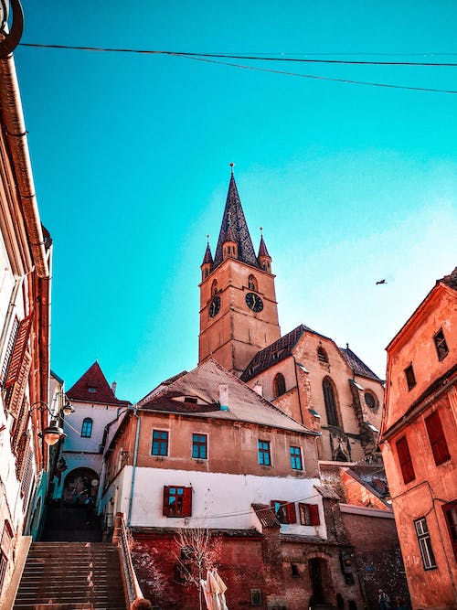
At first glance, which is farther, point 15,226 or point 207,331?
point 207,331

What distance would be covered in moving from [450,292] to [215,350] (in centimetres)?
4036

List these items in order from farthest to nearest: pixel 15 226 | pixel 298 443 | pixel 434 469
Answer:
pixel 298 443 > pixel 434 469 > pixel 15 226

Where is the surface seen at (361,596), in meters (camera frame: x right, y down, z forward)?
(6.37, 13.96, 20.77)

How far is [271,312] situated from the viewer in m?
56.1

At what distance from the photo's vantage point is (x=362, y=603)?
20594 millimetres

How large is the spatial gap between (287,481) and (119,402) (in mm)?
17583

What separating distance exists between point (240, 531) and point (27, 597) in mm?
9271

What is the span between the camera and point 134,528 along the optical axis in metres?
18.2

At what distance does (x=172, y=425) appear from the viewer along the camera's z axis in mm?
21484

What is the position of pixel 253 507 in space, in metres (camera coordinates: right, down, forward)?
(1.22, 9.77, 20.98)

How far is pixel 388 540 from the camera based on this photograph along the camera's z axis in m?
23.3

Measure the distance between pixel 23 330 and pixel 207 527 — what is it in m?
14.9

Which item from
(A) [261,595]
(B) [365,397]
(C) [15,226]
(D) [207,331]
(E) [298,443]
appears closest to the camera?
(C) [15,226]

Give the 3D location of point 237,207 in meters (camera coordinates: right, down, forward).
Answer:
(1.42, -15.97, 70.81)

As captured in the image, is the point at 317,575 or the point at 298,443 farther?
the point at 298,443

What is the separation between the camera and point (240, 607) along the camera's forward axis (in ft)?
58.1

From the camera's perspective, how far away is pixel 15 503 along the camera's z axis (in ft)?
38.9

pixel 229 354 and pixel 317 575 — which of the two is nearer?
pixel 317 575

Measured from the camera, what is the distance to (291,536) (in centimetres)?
2097

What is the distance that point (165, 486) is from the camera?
65.0 ft

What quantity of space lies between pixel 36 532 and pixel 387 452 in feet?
56.4

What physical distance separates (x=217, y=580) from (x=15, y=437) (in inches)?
337
